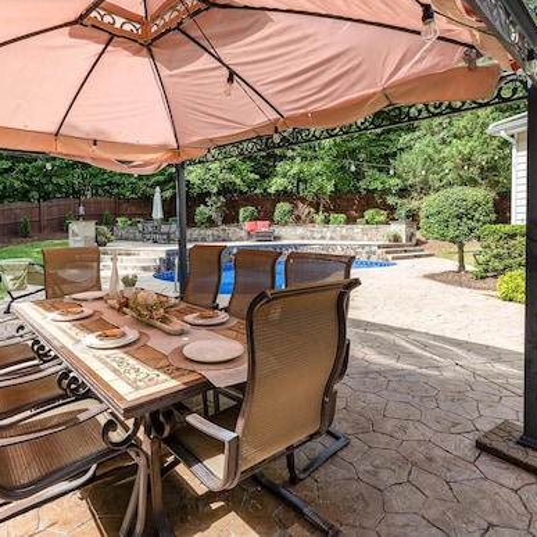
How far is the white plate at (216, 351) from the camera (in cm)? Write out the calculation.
Edge pixels: (182, 353), (244, 350)
Real span: about 33.0 cm
Span in the image = sqrt((244 - 182)^2 + (353 - 350)^2) = 62 px
Focal length: about 390 px
Depth = focal length * real span / span in the image = 390 * 33.0 / 62 = 207.6 cm
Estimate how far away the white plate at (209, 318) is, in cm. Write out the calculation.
Edge pixels: (183, 320), (229, 316)
Real span: about 32.3 cm
Span in the image = sqrt((229 - 183)^2 + (320 - 316)^2) = 46 px
Depth = focal length * real span / span in the image = 390 * 32.3 / 46 = 273.8 cm
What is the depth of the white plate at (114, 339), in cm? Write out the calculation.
Edge pixels: (82, 343), (140, 334)
Real span: about 33.9 cm
Span in the image = sqrt((140 - 82)^2 + (343 - 334)^2) = 59 px
Depth = focal length * real span / span in the image = 390 * 33.9 / 59 = 224.1 cm
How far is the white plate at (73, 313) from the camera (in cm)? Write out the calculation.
Edge pixels: (48, 317), (93, 311)
Real span: about 33.2 cm
Span in the image = sqrt((93 - 48)^2 + (317 - 311)^2) = 45 px
Depth = focal length * real span / span in the image = 390 * 33.2 / 45 = 287.7 cm
